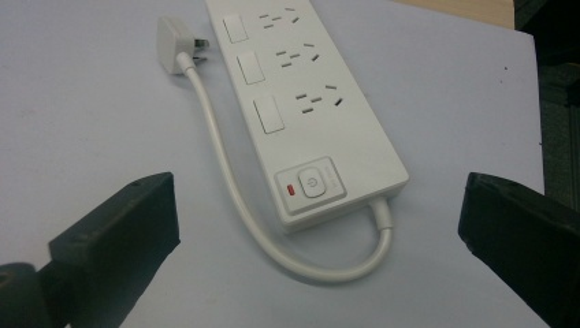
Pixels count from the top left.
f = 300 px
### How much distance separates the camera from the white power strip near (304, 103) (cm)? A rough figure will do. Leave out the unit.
21

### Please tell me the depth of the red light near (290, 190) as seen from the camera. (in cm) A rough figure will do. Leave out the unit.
18

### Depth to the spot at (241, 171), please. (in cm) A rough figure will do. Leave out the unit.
21

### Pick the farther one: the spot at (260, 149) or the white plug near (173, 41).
white plug near (173, 41)

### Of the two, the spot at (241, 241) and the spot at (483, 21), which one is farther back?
spot at (483, 21)

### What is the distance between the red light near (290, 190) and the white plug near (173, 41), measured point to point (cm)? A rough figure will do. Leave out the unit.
15

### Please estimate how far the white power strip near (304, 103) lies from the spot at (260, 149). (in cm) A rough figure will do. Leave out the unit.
5

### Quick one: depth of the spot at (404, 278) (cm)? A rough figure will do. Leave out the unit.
18

